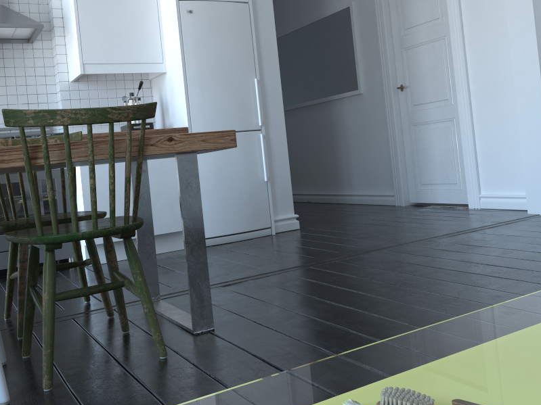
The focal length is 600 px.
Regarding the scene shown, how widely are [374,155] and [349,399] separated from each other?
429 centimetres

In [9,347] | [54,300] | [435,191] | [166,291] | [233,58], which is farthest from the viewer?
[435,191]

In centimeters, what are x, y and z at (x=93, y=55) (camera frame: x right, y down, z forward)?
(-128, -107, 425)

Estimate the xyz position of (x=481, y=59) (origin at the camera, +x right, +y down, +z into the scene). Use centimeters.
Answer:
(170, -114, 468)

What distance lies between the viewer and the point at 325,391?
26.2 feet

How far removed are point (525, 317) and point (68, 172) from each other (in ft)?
20.3

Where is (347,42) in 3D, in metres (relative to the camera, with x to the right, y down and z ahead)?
(0.80, -1.67, 6.11)

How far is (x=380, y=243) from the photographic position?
3.71 m

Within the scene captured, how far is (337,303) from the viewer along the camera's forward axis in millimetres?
2426

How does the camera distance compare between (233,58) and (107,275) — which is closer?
(107,275)

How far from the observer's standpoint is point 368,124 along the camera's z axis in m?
6.03

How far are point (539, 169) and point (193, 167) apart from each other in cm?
294

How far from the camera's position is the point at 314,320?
2.22m

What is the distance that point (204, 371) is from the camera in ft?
5.98

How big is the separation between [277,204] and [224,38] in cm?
135

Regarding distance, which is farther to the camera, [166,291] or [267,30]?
[267,30]

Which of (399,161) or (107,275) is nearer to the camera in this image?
(107,275)

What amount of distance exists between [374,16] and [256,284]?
12.2 feet

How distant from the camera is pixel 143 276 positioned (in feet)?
6.49

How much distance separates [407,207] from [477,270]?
9.33ft

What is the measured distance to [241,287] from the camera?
2903 millimetres

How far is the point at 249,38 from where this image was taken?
450 cm

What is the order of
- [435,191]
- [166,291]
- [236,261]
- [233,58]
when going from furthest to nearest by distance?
[435,191], [233,58], [236,261], [166,291]
